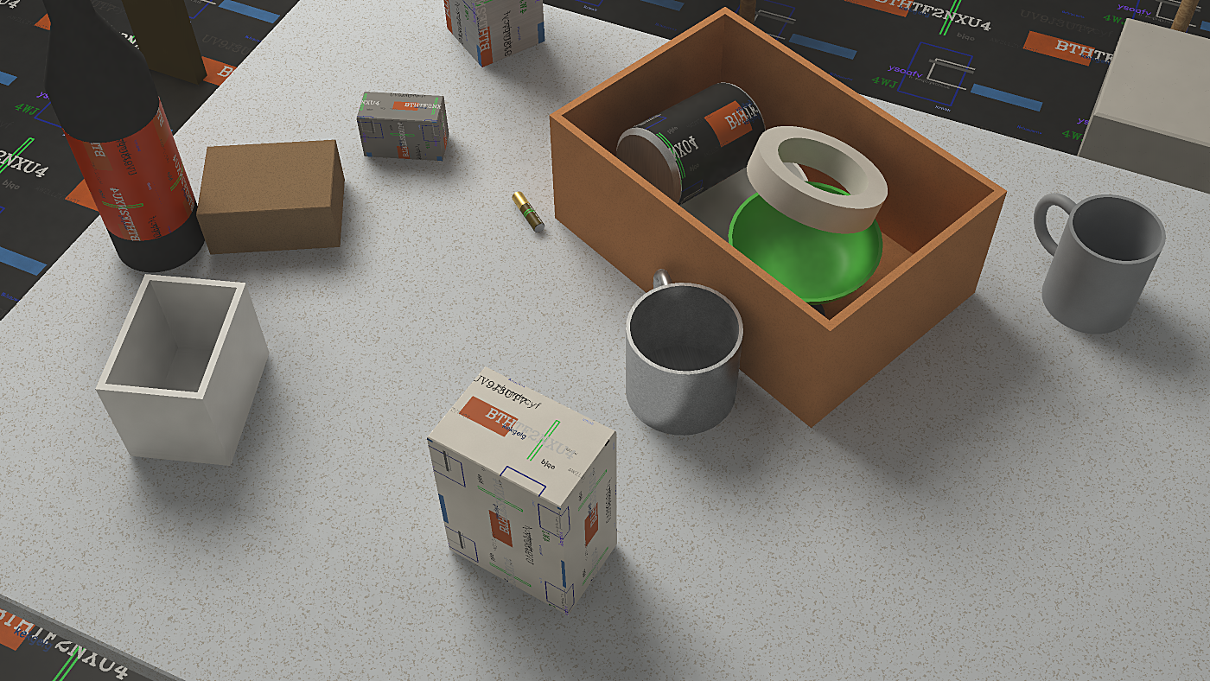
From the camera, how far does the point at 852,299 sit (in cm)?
111.2

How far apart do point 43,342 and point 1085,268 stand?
0.83 metres

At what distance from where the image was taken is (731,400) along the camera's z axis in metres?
1.04

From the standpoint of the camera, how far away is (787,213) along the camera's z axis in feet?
3.35

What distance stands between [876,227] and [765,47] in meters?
0.19

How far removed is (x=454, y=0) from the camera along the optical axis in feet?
4.20

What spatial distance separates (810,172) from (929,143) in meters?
0.15

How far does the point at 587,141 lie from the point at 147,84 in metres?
0.34

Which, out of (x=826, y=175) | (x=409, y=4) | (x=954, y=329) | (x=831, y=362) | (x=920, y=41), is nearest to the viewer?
(x=831, y=362)

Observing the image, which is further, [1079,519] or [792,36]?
[792,36]

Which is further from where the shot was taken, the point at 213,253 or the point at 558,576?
the point at 213,253

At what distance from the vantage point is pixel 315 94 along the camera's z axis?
127.6 cm

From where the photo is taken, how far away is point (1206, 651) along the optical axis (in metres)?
0.92

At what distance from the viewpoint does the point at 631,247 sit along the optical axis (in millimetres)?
1098

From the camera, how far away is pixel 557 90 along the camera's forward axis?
4.189 ft

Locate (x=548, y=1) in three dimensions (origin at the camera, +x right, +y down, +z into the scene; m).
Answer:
(-0.116, -0.695, 2.766)

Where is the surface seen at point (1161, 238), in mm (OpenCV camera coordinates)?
(429, -79, 1042)
